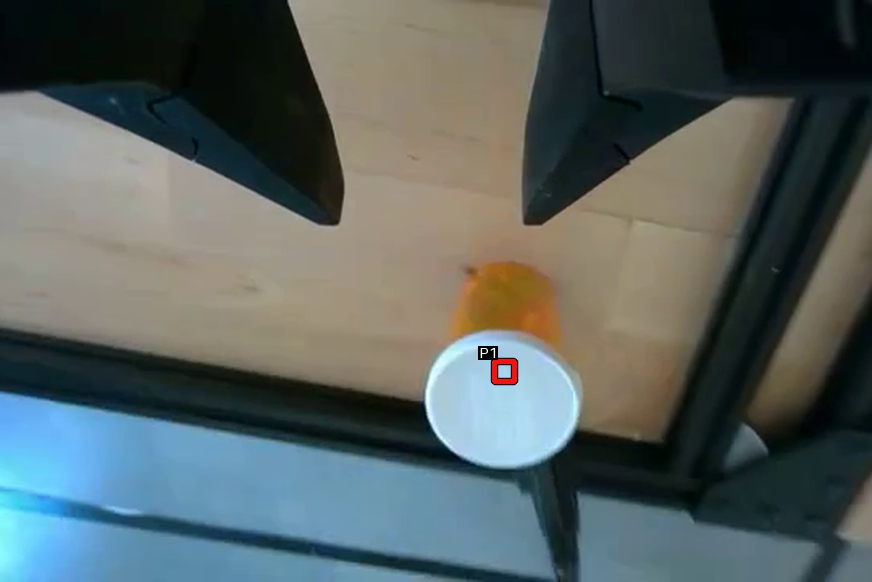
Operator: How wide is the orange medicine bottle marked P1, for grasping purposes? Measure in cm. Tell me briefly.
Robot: I'd put it at 3.9 cm.
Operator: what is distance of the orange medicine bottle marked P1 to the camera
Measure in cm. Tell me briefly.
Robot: 14.7 cm, roughly.
